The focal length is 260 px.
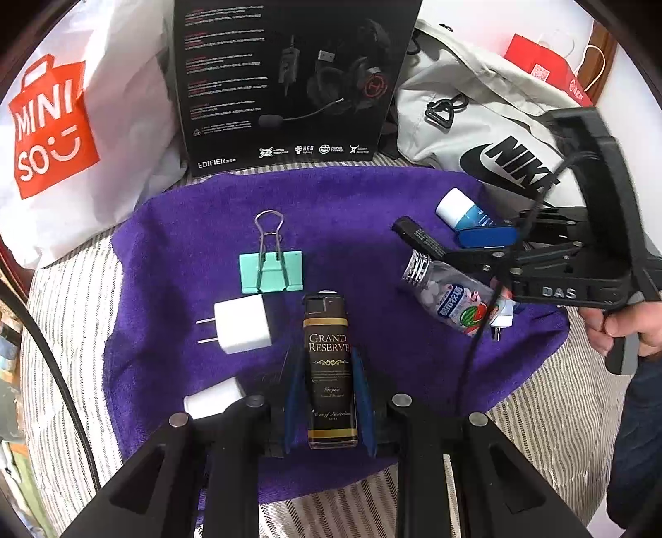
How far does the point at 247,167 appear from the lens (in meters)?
0.23

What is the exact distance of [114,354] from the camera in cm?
9.2

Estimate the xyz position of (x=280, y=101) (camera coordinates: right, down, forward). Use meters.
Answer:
(-0.041, -0.166, 0.180)

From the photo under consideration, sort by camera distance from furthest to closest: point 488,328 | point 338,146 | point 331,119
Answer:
point 338,146 → point 331,119 → point 488,328

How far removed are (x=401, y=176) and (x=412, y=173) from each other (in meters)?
0.01

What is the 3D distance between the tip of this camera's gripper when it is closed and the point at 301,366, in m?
0.03

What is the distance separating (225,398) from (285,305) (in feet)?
0.24

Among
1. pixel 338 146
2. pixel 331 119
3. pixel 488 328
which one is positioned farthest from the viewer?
pixel 338 146

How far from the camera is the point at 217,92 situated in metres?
0.15

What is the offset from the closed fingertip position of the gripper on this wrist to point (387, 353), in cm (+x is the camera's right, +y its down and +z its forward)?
(3.9, 0.8, 2.7)

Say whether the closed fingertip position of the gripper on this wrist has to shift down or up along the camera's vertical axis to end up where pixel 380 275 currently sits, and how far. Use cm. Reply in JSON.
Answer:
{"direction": "up", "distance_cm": 4.3}

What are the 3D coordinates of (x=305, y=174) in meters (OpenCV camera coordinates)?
(-0.017, -0.090, 0.188)

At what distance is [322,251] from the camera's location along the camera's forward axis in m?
0.19

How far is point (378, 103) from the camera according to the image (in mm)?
205

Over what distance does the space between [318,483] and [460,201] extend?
24.7 cm

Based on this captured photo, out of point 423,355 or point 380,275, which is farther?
point 380,275

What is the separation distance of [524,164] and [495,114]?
0.211ft

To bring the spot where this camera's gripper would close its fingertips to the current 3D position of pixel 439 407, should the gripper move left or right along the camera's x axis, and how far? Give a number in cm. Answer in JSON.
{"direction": "right", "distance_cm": 7.4}

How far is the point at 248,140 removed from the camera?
8.10 inches

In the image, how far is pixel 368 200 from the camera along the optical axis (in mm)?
216

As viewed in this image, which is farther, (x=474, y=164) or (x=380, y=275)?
(x=474, y=164)

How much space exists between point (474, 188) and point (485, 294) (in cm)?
14.5

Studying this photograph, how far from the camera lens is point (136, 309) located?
115 millimetres

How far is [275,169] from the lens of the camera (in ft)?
0.78

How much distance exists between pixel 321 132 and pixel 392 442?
0.847 feet

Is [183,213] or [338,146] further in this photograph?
[338,146]

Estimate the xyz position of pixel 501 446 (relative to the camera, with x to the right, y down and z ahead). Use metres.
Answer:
(0.050, 0.046, 0.049)
